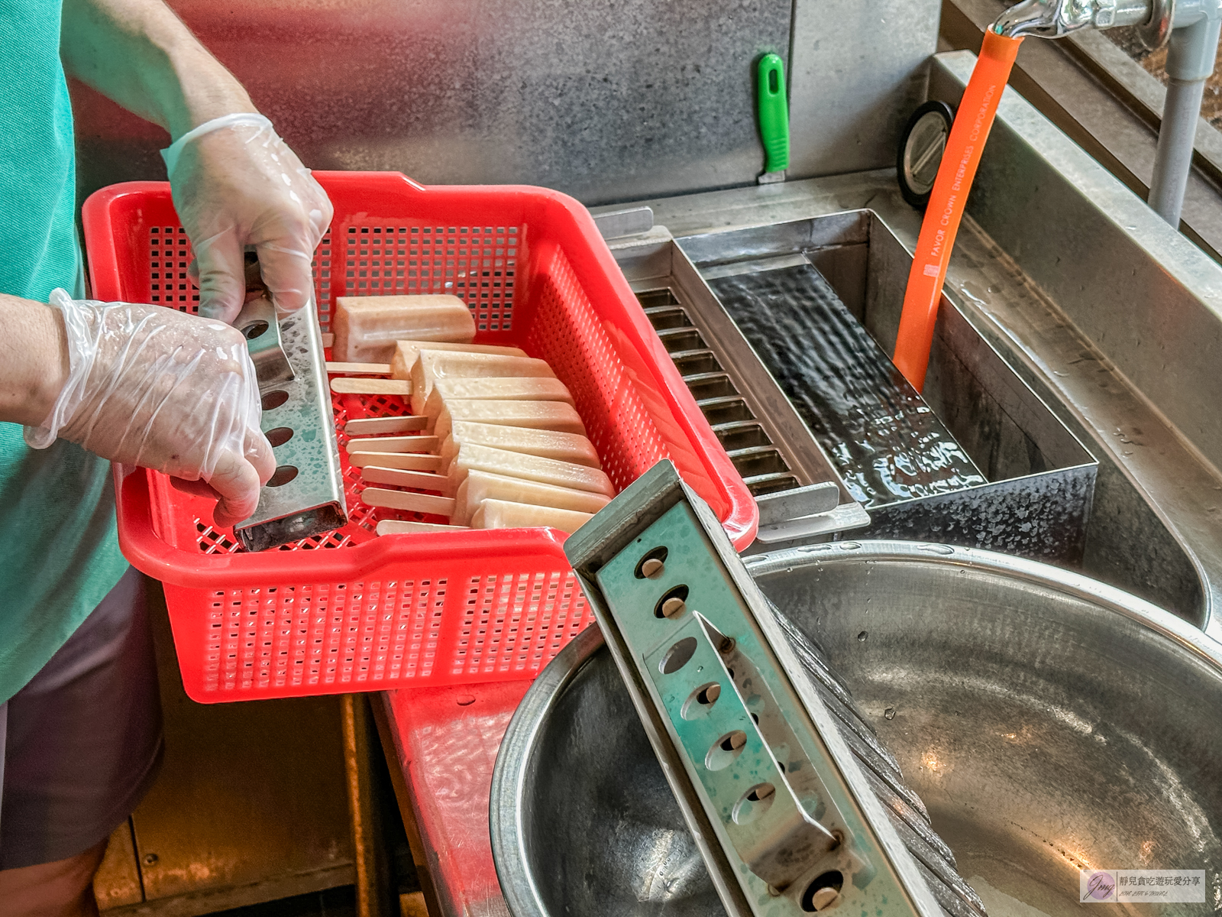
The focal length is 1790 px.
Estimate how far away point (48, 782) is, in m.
1.217
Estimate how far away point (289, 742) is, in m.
1.460
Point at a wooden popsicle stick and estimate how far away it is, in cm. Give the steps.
Pixel: (395, 444)
Edge pixels: (345, 446), (440, 444)
Apparent size = sqrt((440 - 345)**2 + (446 - 444)**2) = 95 px
Real size ~ 6.3 cm
Depth = focal length * real size / apparent size = 1790 * 6.3 / 95 = 118.7 cm
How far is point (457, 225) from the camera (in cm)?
128.1
